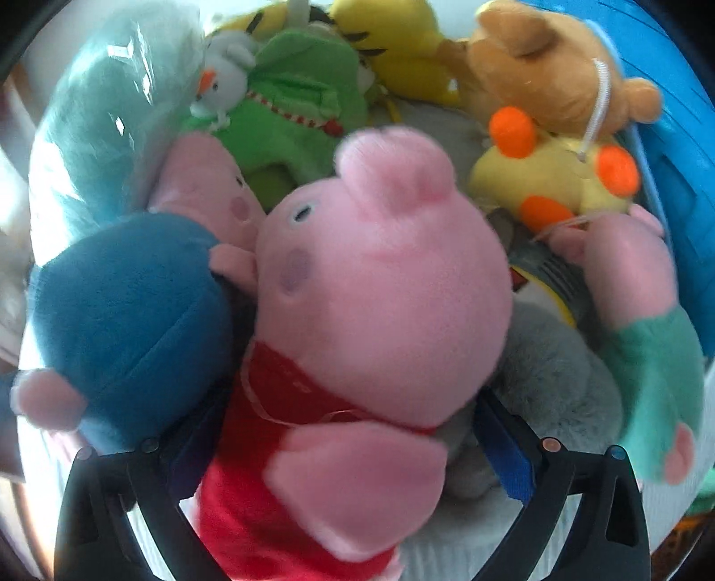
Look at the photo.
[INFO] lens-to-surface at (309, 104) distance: 19.2 cm
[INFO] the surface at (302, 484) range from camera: 6.0 cm
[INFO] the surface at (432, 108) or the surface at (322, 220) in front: The surface at (322, 220)
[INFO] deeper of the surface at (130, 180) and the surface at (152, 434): The surface at (130, 180)
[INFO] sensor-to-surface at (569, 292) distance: 12.8 cm
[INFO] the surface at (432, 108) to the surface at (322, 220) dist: 35.4 cm
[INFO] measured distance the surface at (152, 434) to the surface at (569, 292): 21.0 cm
